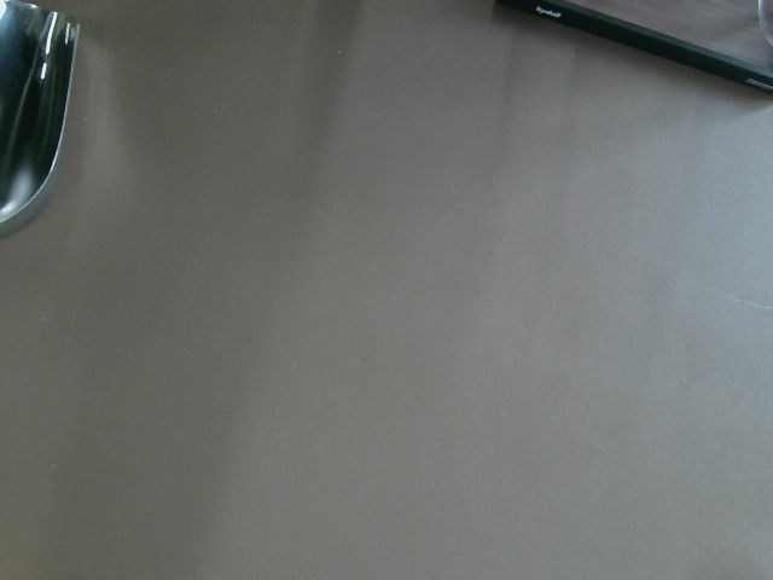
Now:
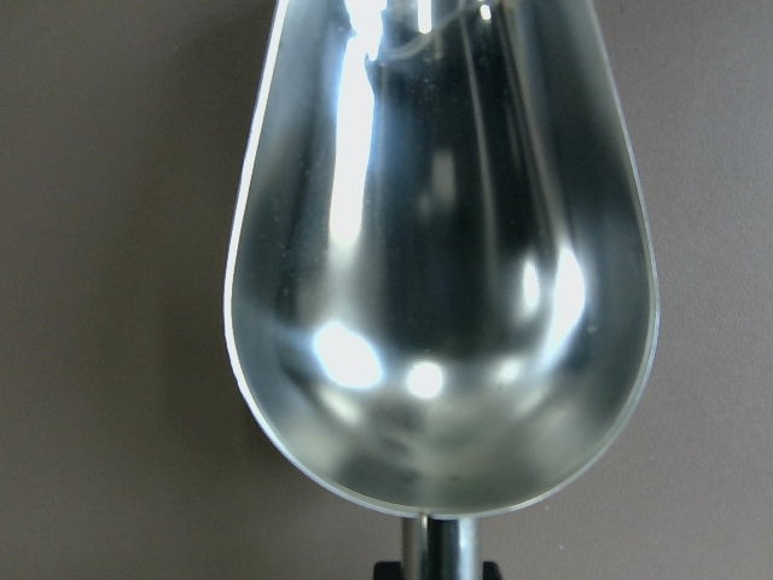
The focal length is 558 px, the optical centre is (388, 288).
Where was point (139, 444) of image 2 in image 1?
out of view
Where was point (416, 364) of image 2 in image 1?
out of view
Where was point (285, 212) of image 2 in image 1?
out of view
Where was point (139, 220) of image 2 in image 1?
out of view
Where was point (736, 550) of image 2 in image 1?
[146, 340]
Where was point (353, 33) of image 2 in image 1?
out of view
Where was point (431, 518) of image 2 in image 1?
out of view
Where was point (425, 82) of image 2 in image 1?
[11, 66]
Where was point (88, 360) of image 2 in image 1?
out of view
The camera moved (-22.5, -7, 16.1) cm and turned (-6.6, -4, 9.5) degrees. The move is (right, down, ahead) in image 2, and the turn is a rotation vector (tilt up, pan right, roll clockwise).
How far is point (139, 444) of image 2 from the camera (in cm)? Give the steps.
In image 1: out of view, so can't triangulate
Depth ≈ 16.8 cm
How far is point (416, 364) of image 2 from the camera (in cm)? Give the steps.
In image 1: out of view, so can't triangulate
Depth ≈ 15.4 cm
